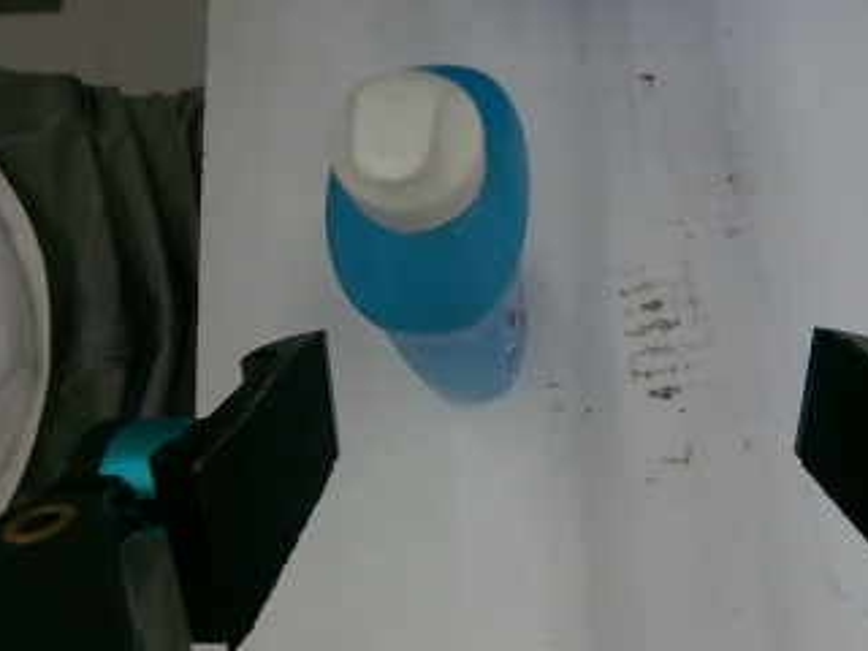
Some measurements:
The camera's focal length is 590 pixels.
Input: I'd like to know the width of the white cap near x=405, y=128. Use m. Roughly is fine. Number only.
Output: 0.03
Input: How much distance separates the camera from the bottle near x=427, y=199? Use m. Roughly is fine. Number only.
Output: 0.12
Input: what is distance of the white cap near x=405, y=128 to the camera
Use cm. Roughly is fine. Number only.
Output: 11
